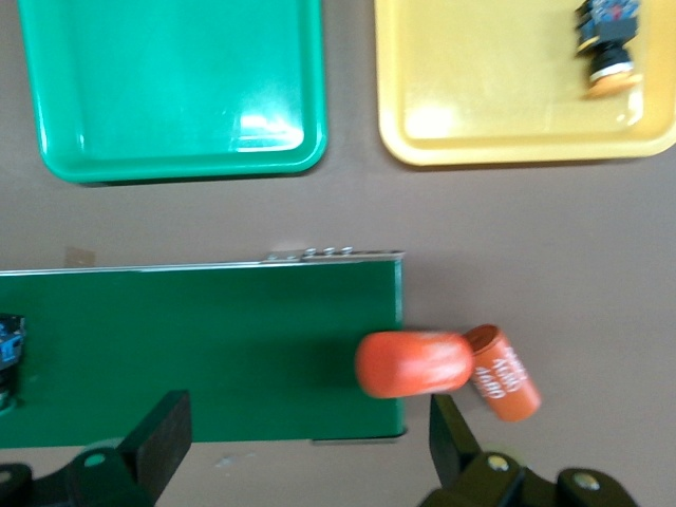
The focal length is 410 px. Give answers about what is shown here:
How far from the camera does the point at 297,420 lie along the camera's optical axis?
0.339m

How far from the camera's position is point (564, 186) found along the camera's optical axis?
38.0 centimetres

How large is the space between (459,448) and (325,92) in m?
0.330

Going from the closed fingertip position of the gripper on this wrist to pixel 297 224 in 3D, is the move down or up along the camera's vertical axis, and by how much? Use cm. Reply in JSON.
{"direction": "up", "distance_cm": 8.9}

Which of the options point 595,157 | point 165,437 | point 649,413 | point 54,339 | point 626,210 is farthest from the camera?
point 649,413

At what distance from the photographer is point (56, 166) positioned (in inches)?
14.15

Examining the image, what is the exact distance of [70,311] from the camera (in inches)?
12.95

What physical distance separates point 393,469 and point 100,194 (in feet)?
1.314

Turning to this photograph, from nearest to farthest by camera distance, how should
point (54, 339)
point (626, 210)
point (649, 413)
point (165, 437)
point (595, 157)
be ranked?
point (165, 437), point (54, 339), point (595, 157), point (626, 210), point (649, 413)

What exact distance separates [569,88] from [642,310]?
0.225 metres

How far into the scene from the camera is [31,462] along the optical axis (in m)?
0.426

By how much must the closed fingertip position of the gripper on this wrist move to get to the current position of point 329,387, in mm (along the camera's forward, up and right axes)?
(173, -49, 1)

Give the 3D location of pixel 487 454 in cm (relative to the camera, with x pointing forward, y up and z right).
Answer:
(10.9, -5.4, 3.9)

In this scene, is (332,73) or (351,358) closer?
(351,358)

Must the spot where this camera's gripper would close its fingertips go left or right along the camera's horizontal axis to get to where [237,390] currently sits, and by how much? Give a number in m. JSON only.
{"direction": "left", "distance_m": 0.075}

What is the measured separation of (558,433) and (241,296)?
0.349 m

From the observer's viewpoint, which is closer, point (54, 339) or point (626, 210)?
point (54, 339)

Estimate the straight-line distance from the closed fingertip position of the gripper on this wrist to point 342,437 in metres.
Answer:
0.202

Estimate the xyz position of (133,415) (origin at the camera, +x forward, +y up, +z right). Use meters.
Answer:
(0.339, -0.134, -0.174)

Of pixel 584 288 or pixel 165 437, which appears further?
pixel 584 288

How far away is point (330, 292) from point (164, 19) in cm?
28.6

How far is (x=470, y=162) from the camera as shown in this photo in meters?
0.354

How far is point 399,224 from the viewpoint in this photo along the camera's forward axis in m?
0.387

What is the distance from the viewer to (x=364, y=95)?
14.58 inches

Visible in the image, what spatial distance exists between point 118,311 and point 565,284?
0.403 meters

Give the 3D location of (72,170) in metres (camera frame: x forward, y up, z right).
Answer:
(0.361, 0.076, -0.239)

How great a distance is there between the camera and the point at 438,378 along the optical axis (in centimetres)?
31.6
